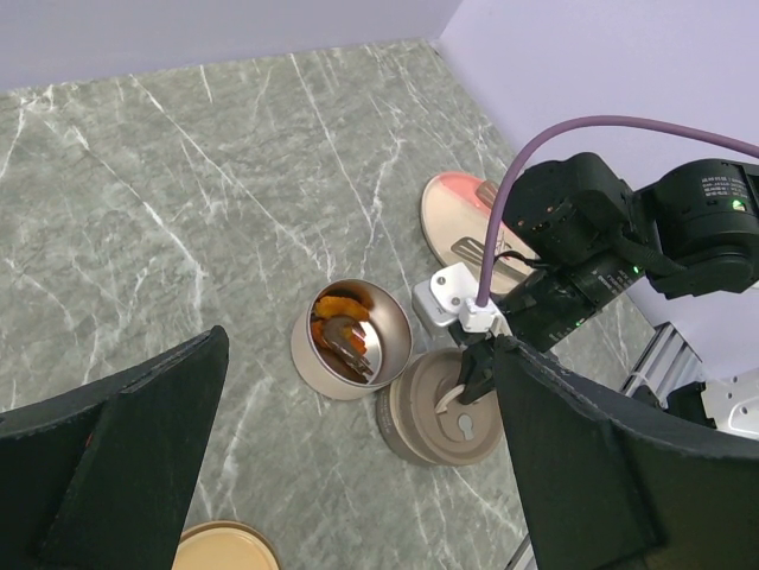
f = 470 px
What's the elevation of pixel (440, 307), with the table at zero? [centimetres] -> 21.5cm.
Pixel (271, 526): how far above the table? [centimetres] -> 0.0cm.
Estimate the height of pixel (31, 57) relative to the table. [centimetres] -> 3.1cm.
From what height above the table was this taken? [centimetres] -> 45.1cm.
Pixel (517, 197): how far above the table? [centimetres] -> 26.8cm.
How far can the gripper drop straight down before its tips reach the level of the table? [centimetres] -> 32.4cm.
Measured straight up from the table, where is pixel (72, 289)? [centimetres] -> 0.0cm.
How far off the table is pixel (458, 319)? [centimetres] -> 21.8cm.
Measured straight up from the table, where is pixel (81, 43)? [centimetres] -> 4.3cm.
